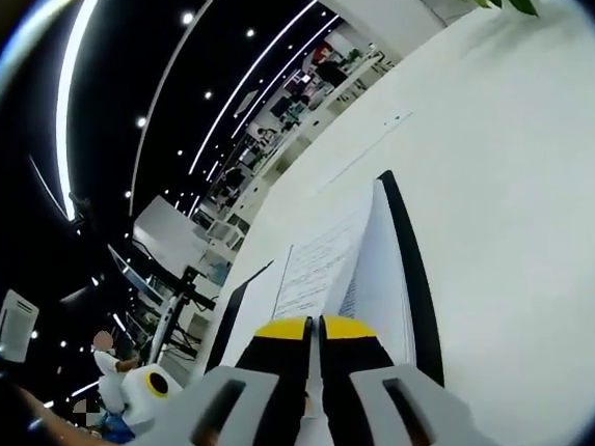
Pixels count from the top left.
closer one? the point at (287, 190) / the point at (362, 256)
Should be the point at (362, 256).
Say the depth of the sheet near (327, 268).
24.2 cm from the camera.
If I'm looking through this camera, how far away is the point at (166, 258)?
Close to 423.6 cm.
